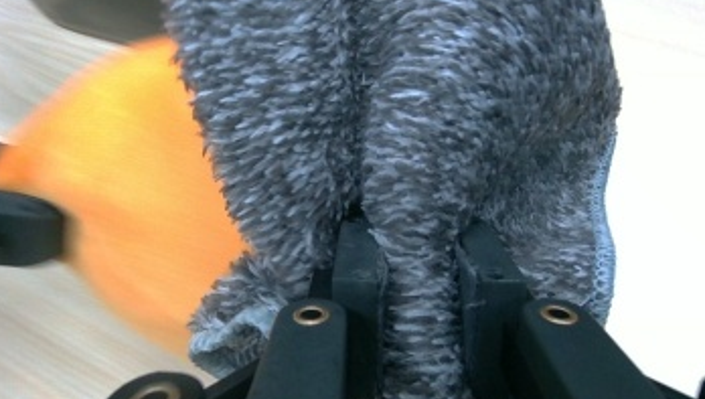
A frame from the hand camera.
> I want to know how far the orange plush at (134, 177) is from pixel (124, 179). In cm, please.
0.3 cm
> between the grey fuzzy fabric at (400, 96) and the orange plush at (134, 177) which is further from camera
the orange plush
> how far apart the grey fuzzy fabric at (400, 96) and pixel (701, 163)
In cm, please.
24.0 cm
> Determine whether pixel (701, 163) is located at a distance greater than 10 cm from the camera.
yep
